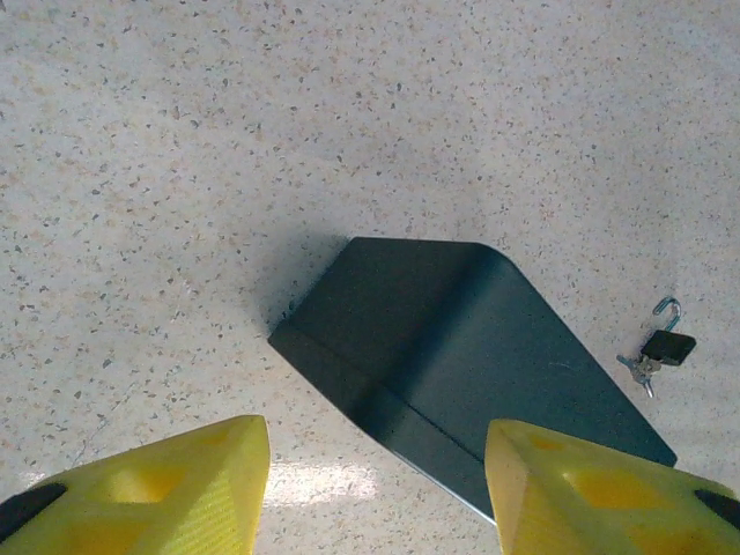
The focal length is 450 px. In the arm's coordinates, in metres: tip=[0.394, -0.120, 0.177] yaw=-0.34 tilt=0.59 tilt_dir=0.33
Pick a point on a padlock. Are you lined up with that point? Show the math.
Padlock: pixel (667, 346)
Going straight down, the gripper lands at: (233, 309)
Gap right in the image ≈ 0.354 m
Gap up in the image ≈ -0.058 m
Image right, in the arm's axes = (cos(yaw), sin(yaw)) = (cos(-0.34), sin(-0.34)) = (0.943, -0.333)
Image up, in the arm's axes = (-sin(yaw), cos(yaw)) = (0.333, 0.943)
Move = gap right × image right + gap up × image up = 0.354 × (0.943, -0.333) + (-0.058) × (0.333, 0.943) = (0.315, -0.173) m
Target = tip + move = (0.394, -0.120) + (0.315, -0.173) = (0.709, -0.293) m
Distance to move = √(0.315² + (-0.173)²) = 0.359 m
Lined up (within 0.02 m)? 0.359 ≥ 0.02, so no
